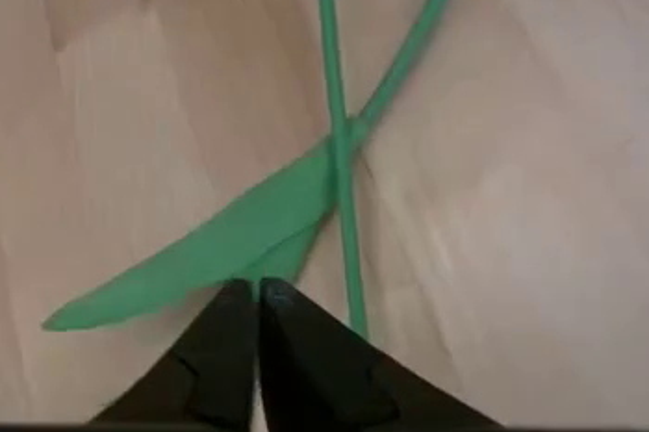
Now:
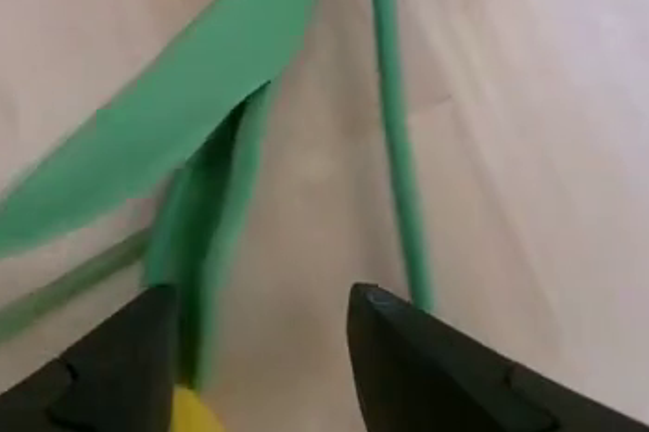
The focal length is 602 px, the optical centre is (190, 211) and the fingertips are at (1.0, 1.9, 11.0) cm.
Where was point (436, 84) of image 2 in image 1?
[406, 272]
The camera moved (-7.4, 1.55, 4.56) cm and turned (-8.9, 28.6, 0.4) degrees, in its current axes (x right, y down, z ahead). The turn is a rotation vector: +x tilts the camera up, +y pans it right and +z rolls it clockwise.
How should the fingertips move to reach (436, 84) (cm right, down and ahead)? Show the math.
Match in image 1: (406, 272)
Lens distortion: small
With the camera's turn undone = (406, 272) rotated by (8.9, -28.6, -0.4) degrees = (95, 175)
Disparity in x = 95 - 436 = -341 px
Pixels from centre = 95 - 190 = -95 px
Depth = (focal length * move right - pixels from centre * move ahead) / disparity = (602 * (-7.4) - (-95) * 4.56) / (-341) = (-4454.8 - (-433.2)) / (-341) = -4021.6 / (-341) = 11.8 cm
Right of the camera = (x - centre x) * depth / focal length = (436 - 190) * 11.8 / 602 = 4.8 cm
Down from the camera = (y - centre y) * depth / focal length = (84 - 211) * 11.8 / 602 = -2.5 cm
Offset = (right, down, depth) - fingertips = (4.8, -2.5, 11.8) - (1.0, 1.9, 11.0) = (3.8, -4.4, 0.8) cm
Would closing now pinch that exact spot? no
